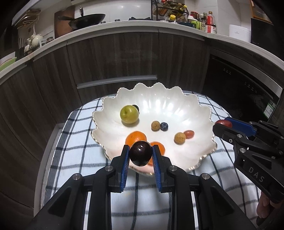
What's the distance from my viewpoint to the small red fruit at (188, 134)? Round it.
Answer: About 24 cm from the camera.
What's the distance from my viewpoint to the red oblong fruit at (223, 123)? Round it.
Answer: About 12 cm from the camera.
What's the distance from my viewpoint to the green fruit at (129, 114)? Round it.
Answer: About 26 cm from the camera.
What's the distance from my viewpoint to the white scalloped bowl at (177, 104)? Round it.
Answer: About 31 cm from the camera.
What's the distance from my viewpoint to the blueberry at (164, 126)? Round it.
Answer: About 26 cm from the camera.
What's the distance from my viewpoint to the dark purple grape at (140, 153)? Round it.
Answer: About 11 cm from the camera.
